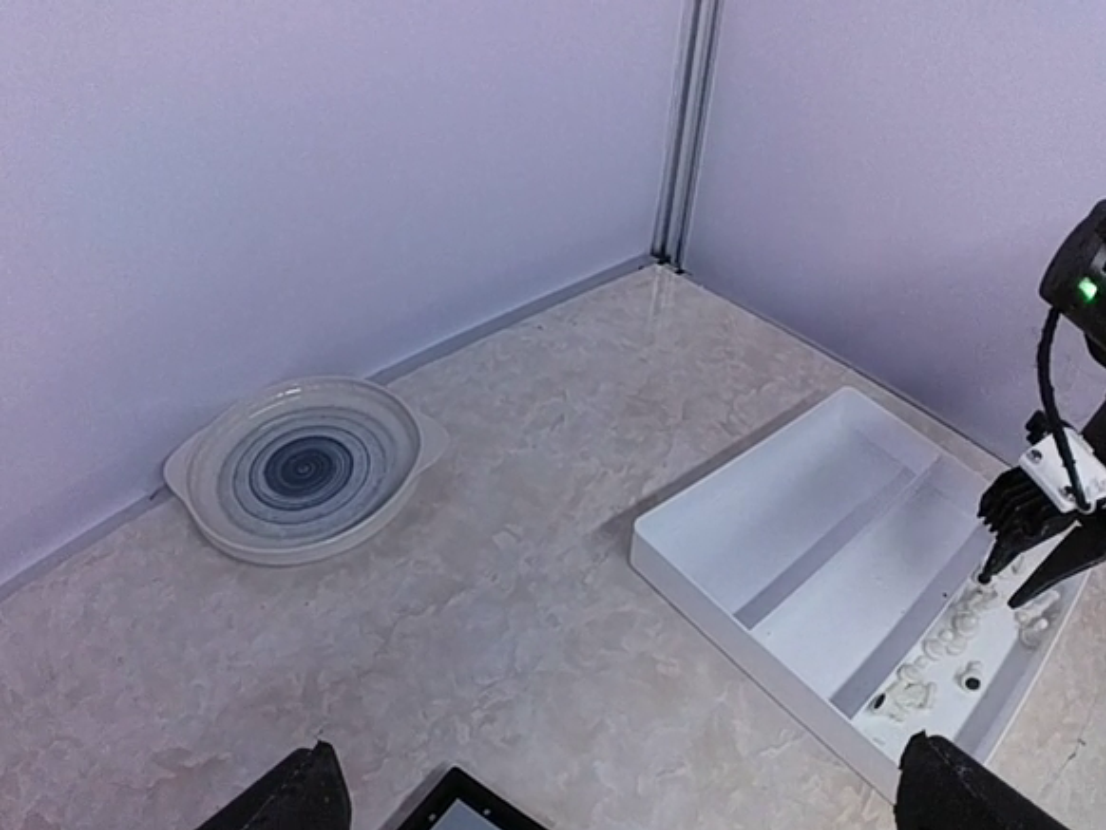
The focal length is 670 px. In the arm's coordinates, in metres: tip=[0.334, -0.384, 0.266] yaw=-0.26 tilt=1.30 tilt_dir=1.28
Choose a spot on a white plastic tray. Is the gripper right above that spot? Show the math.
White plastic tray: at (825, 551)
Spot straight below the gripper: below the picture
Error right in the picture ≈ 0.180 m
Error up in the picture ≈ 0.263 m
Picture right, in the arm's axes = (cos(yaw), sin(yaw)) = (cos(-0.26), sin(-0.26)) = (0.966, -0.257)
Picture up, in the arm's axes = (-sin(yaw), cos(yaw)) = (0.257, 0.966)
Move = error right * picture right + error up * picture up = 0.180 * (0.966, -0.257) + 0.263 * (0.257, 0.966) = (0.241, 0.208) m
Goal = tip + move = (0.334, -0.384) + (0.241, 0.208) = (0.575, -0.176) m
Distance to move = sqrt(0.241^2 + 0.208^2) = 0.318 m
Lined up (within 0.02 m)? 0.318 >= 0.02, so no
